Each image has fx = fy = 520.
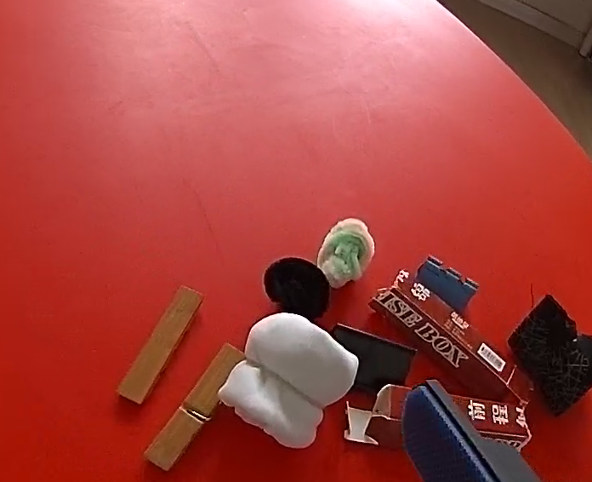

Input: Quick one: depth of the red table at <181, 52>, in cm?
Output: 36.1 centimeters.
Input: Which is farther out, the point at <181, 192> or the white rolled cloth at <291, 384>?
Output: The point at <181, 192>.
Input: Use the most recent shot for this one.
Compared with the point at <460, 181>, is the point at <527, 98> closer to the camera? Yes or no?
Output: No.
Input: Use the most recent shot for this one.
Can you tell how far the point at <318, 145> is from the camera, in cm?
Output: 33.0 centimeters.
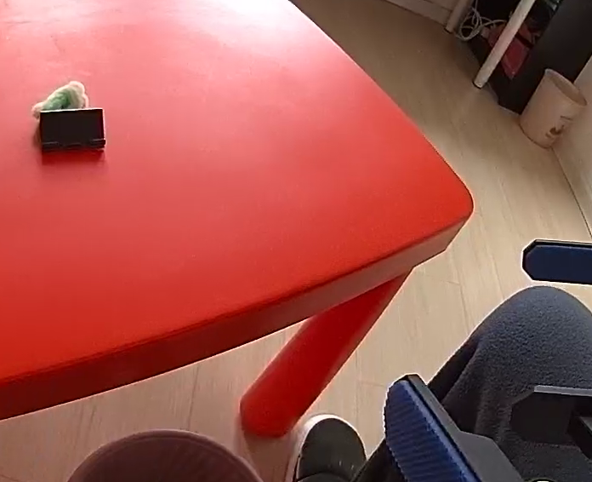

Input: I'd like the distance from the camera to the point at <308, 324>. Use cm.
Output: 57.9 centimeters.
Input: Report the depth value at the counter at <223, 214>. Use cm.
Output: 31.0 centimeters.
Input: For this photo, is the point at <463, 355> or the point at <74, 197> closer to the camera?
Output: The point at <74, 197>.
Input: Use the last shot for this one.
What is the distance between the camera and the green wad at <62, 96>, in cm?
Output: 30.1 centimeters.
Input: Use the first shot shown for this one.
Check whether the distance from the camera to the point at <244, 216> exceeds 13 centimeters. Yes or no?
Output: Yes.
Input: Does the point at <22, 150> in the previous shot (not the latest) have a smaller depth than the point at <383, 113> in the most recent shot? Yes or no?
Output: Yes.
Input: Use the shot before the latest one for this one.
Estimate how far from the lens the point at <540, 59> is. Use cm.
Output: 173.7 centimeters.
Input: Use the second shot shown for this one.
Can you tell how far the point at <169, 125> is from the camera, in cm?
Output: 34.4 centimeters.
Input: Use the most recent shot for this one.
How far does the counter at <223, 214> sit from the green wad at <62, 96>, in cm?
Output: 13.0 centimeters.
